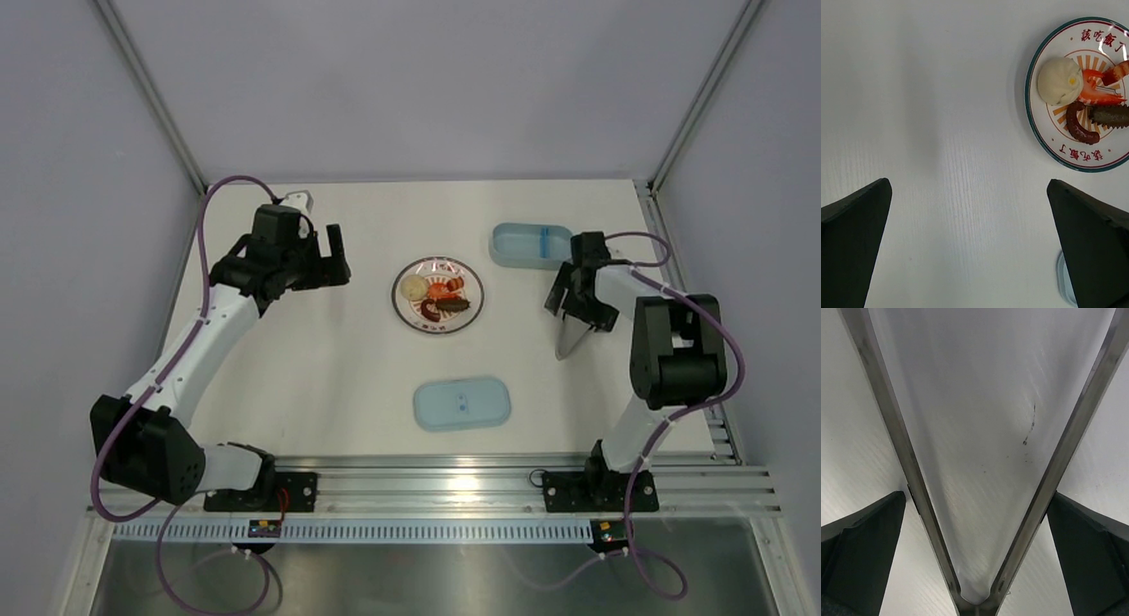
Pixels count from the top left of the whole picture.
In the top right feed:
distance from pixel x=851, y=274 to pixel x=1084, y=157, in inches? Answer in JSON. -> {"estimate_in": 12.9}
What's the range from the camera to pixel x=987, y=131, in inches? Answer in JSON. -> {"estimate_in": 13.4}
What is the distance between pixel x=1030, y=12 and pixel x=1052, y=173, measured point to point, in inches? Answer in JSON. -> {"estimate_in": 8.3}
depth from camera for pixel x=851, y=274
(Unit: inches) Answer in JSON. -> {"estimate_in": 4.0}
Report the point-to-point distance between pixel x=987, y=131 and pixel x=1099, y=145. (Unit: inches) Answer in JSON. -> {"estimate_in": 6.3}
How far is pixel x=1052, y=173 from me, looking through this camera, in inches? Answer in JSON. -> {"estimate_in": 14.5}
